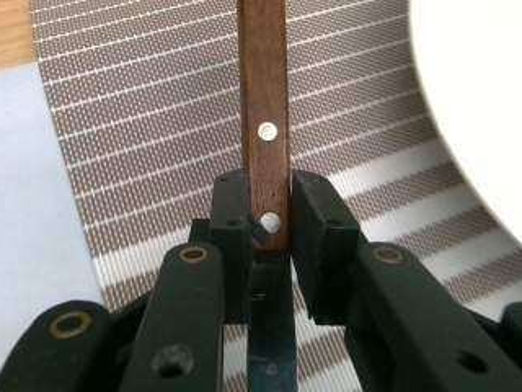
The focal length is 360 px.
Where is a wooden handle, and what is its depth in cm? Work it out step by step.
Position in the image: (269, 35)
Opposite edges: (243, 127), (288, 125)
Apparent size = √((288 − 243)² + (127 − 125)²) = 45 px
Real size ≈ 1.3 cm
Distance from the camera = focal length × real size / apparent size = 360 × 1.3 / 45 = 10.4 cm
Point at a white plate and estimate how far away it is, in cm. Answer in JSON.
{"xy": [496, 46], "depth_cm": 16.1}
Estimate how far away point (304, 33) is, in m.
0.166
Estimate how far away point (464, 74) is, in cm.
13.7
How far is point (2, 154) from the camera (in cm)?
14.0
